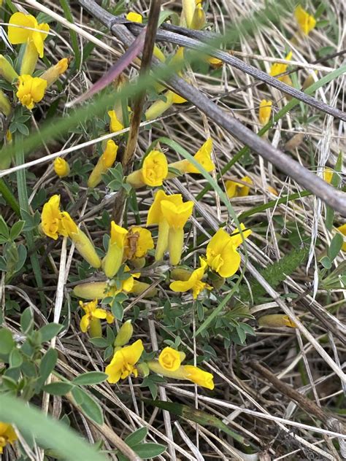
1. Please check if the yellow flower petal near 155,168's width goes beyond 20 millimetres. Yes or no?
no
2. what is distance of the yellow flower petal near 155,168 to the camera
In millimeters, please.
That's 260 millimetres.
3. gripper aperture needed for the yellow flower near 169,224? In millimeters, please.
My estimate is 12 millimetres.
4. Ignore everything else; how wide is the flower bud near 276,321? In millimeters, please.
5 millimetres or so.
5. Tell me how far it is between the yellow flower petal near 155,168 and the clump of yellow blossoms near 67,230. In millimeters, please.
33 millimetres or so.
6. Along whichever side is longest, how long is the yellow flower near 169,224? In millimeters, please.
Best guess, 21 millimetres.
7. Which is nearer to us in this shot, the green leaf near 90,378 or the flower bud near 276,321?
That's the green leaf.
